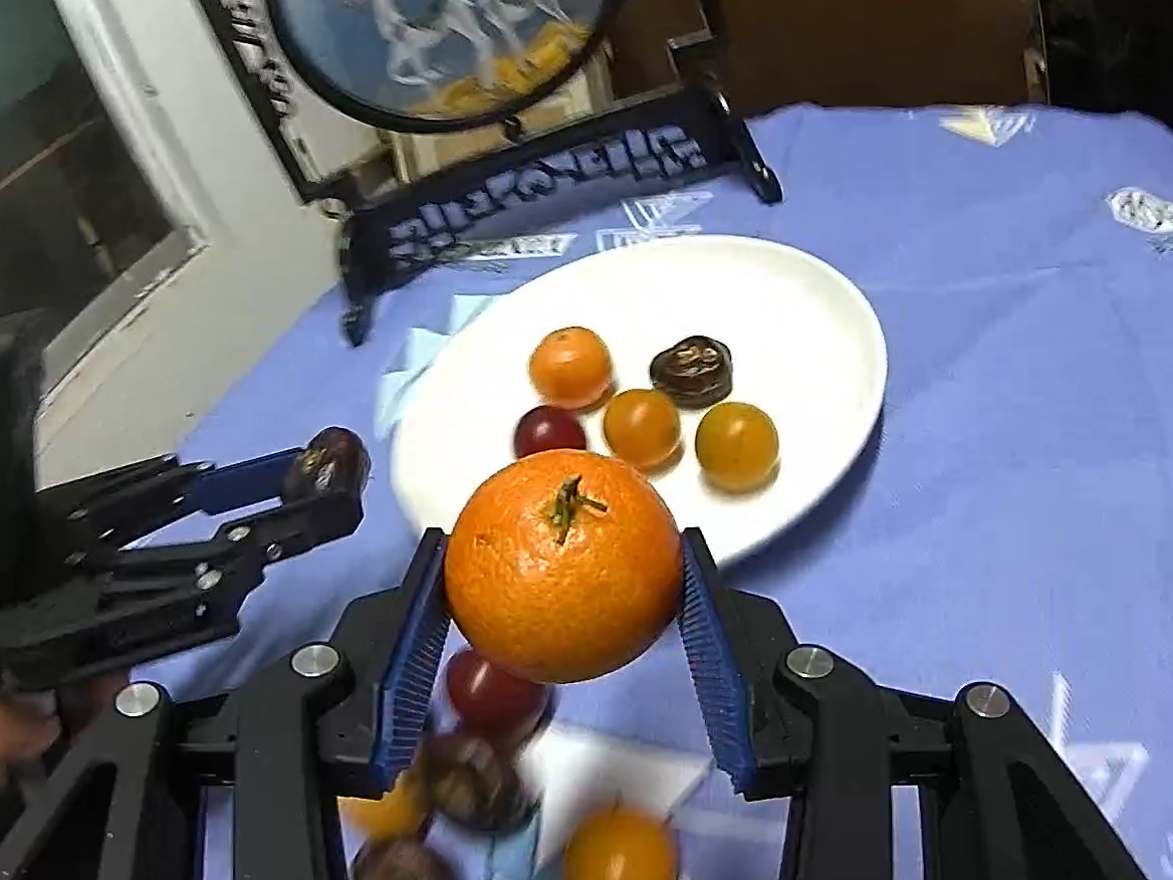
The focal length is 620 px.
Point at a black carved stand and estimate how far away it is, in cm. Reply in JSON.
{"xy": [681, 132], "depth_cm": 51.1}
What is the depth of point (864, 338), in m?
0.27
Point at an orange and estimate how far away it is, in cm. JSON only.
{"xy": [563, 558], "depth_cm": 10.0}
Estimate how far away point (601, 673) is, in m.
0.10
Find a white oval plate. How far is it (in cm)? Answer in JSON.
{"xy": [798, 326], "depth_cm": 32.1}
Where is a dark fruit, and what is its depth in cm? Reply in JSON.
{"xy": [547, 426], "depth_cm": 28.9}
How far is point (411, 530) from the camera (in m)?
0.33
